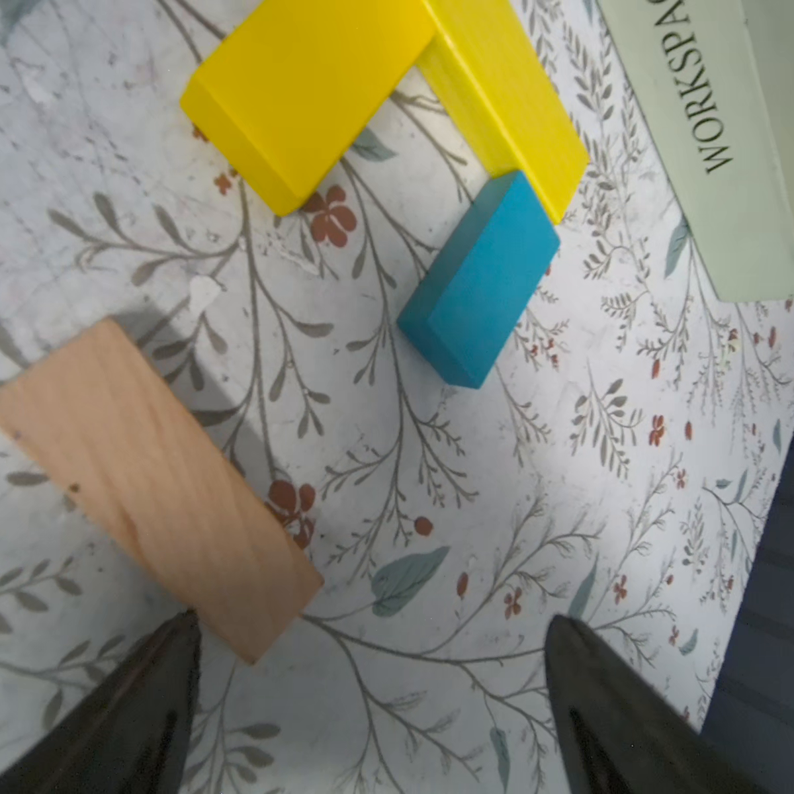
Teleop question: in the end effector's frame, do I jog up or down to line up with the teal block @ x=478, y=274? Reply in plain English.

To aim directly at the teal block @ x=478, y=274, the end effector must shift, in its own frame, up.

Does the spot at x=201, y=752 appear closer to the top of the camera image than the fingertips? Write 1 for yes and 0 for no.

0.

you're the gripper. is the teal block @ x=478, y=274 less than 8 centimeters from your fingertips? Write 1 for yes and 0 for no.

0

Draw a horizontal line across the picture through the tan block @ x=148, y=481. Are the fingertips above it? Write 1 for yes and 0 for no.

0.

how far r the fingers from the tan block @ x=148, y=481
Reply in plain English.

From the fingertips, the distance to the tan block @ x=148, y=481 comes to 0.059 meters.

